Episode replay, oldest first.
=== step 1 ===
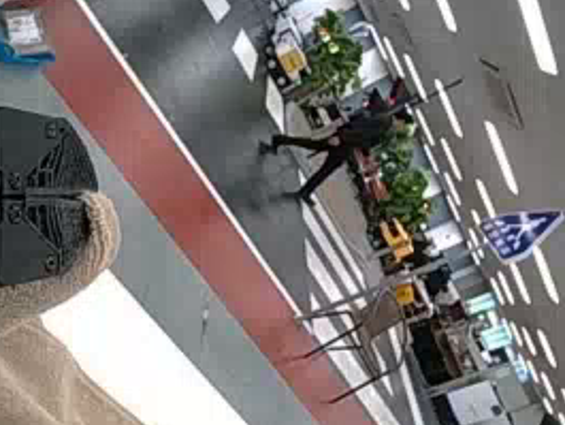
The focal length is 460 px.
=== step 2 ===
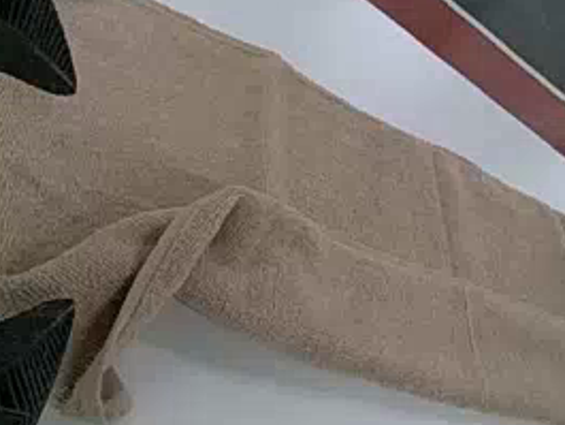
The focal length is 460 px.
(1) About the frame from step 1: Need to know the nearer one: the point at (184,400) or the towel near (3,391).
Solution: The towel near (3,391), I think.
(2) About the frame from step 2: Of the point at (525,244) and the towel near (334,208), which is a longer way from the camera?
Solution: The farther one is the point at (525,244).
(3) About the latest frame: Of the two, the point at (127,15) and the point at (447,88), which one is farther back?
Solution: The point at (447,88).
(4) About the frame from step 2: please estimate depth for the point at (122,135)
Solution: Depth: 0.27 meters.
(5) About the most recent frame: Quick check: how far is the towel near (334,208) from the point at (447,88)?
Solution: Approximately 0.27 meters.
